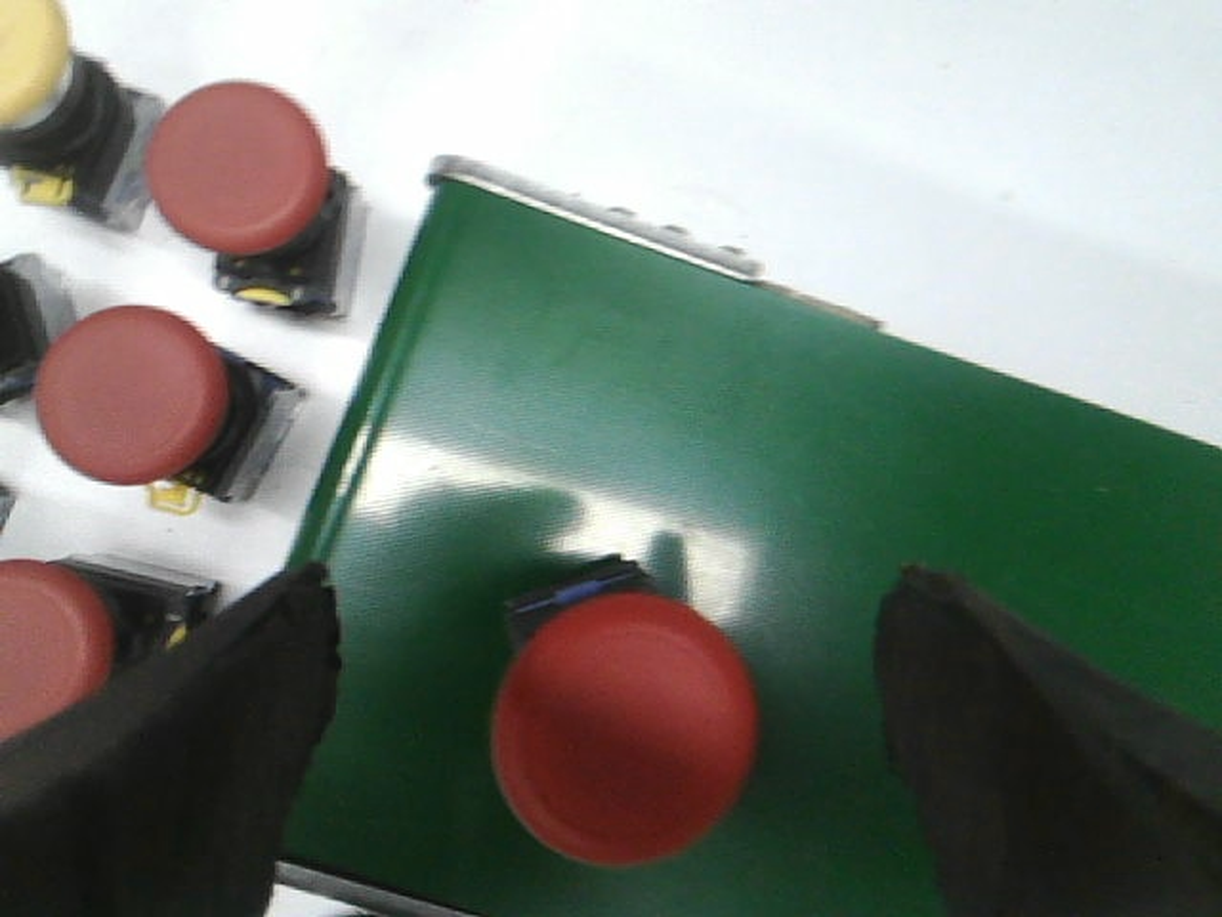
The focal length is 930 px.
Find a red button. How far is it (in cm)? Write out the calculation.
Location: (625, 721)
Endpoints: (493, 729), (757, 729)
Size in pixels = 757 - 493 = 264 px
Actual size: about 4.0 cm
Depth = focal length * actual size / size in pixels = 930 * 4.0 / 264 = 14.1 cm
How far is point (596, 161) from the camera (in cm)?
28.8
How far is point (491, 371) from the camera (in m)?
0.210
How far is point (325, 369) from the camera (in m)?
0.272
